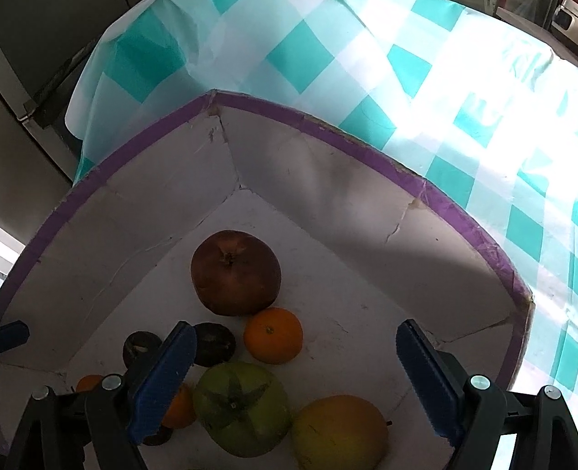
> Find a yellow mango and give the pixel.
(x=338, y=437)
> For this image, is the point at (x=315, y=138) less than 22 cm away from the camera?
yes
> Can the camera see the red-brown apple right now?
yes
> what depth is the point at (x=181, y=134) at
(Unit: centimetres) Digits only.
18.3
